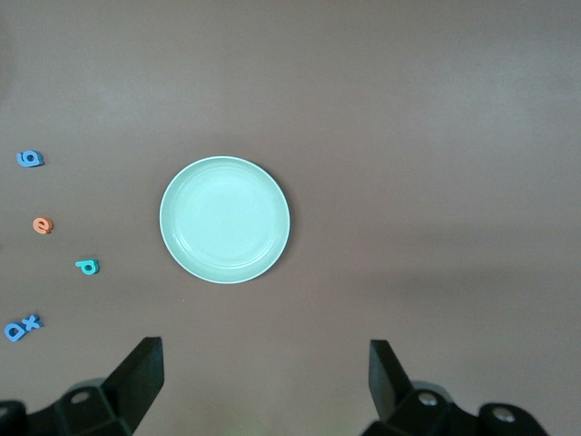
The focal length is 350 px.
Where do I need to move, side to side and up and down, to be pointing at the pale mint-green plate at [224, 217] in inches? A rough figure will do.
left 4, then up 1

